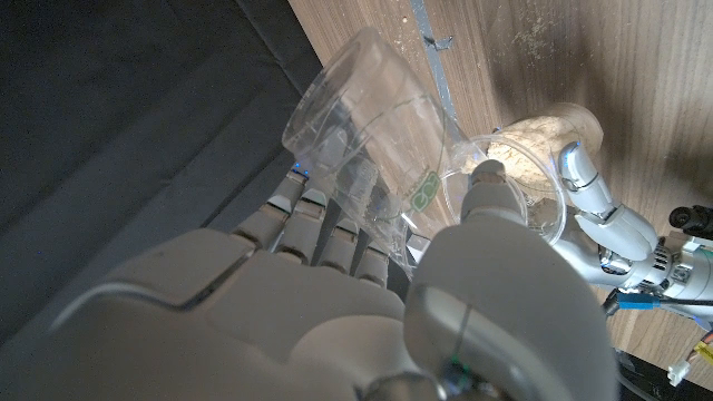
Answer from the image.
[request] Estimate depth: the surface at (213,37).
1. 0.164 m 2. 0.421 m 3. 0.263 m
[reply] 2
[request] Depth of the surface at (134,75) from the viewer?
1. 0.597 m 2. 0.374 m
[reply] 2
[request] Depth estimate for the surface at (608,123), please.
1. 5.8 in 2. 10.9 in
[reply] 2
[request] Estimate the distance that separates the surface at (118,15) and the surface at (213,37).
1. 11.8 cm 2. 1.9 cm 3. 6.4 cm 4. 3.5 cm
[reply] 1
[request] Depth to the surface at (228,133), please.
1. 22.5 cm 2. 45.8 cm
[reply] 2
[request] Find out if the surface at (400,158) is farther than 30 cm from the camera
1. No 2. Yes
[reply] 1
